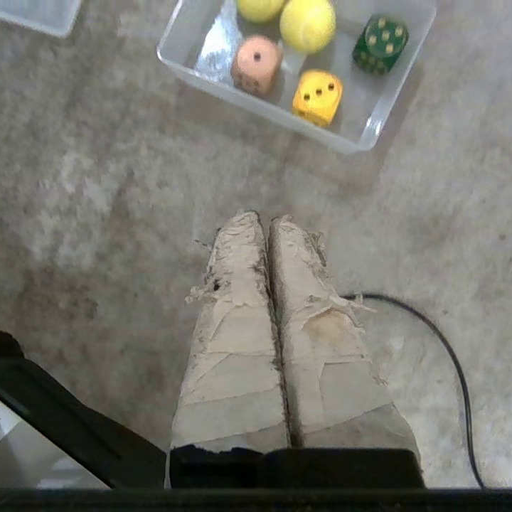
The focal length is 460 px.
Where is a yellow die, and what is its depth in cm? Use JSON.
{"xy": [317, 98], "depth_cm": 52.2}
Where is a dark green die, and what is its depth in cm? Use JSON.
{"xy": [380, 43], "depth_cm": 51.9}
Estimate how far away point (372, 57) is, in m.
0.526
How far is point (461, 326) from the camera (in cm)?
56.3
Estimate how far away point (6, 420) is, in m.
0.344
